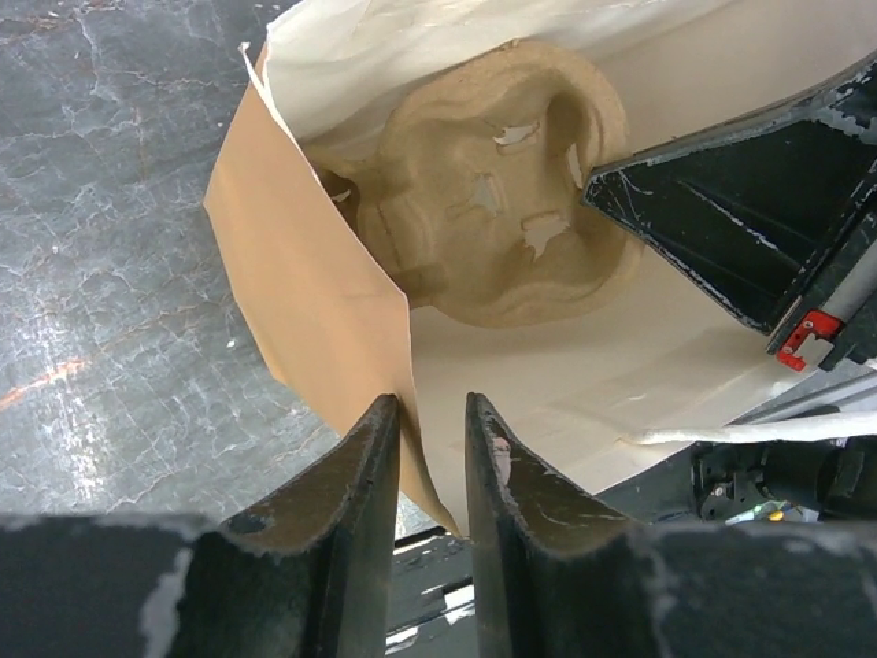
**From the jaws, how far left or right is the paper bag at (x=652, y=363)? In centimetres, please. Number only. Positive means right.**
7.9

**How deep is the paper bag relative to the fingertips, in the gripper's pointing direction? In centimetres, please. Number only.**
4.4

